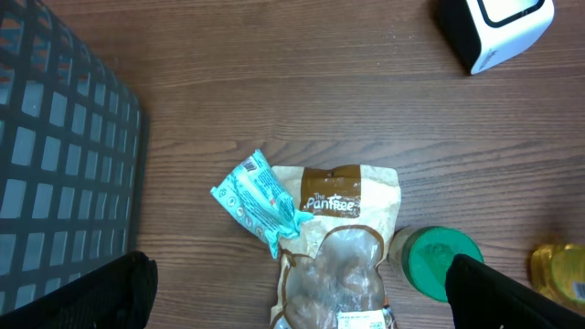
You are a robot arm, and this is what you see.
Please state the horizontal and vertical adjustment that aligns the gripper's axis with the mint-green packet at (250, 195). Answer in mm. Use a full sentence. Aligning the claw with the mint-green packet at (250, 195) in the end effector's frame takes 48mm to the left and 106mm down.
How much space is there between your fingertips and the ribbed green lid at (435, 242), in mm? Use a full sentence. The distance from the fingertips to the ribbed green lid at (435, 242) is 217mm.
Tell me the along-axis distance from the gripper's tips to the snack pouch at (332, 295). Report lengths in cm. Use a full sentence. The forward distance from the fingertips along the approach axis to the snack pouch at (332, 295) is 15cm.
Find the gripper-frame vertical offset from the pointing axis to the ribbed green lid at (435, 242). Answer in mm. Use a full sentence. The up/down move of the end effector in its own frame that lines it up with the ribbed green lid at (435, 242) is 108mm down.
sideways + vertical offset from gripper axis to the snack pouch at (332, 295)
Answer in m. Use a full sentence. In the gripper frame, pointing the fingers straight at the snack pouch at (332, 295) calls for a shift of 0.04m to the right and 0.19m down.
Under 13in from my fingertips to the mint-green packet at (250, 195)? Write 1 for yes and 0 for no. 1
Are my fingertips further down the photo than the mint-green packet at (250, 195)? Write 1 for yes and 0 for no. 1.
